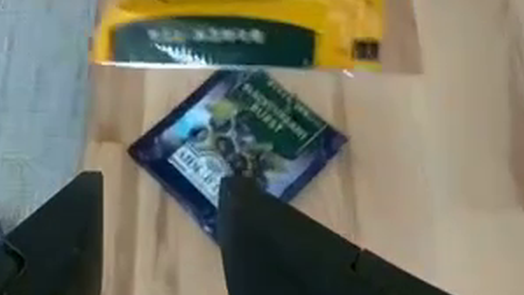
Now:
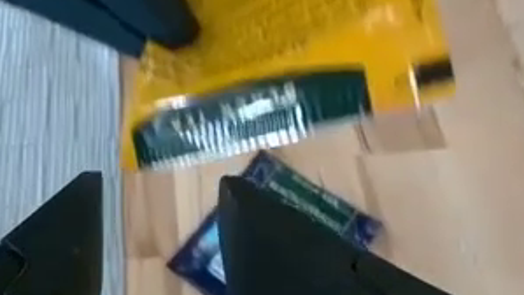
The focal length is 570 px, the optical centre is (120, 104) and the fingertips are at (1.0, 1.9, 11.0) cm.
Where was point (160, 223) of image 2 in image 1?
[124, 112]
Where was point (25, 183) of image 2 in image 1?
out of view
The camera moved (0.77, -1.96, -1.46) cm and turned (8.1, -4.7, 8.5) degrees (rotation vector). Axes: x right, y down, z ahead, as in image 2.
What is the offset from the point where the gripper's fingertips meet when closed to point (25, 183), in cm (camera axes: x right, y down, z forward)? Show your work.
In image 1: out of view, so can't triangulate
Estimated depth: about 30.2 cm
Right of the camera = (x - centre x) * depth / focal length = (25 - 120) * 30.2 / 570 = -5.0 cm
Down from the camera = (y - centre y) * depth / focal length = (183 - 104) * 30.2 / 570 = 4.2 cm
Offset = (right, down, depth) - fingertips = (-5.0, 4.2, 30.2) - (1.0, 1.9, 11.0) = (-6.0, 2.3, 19.2) cm
Would closing now pinch that exact spot? no
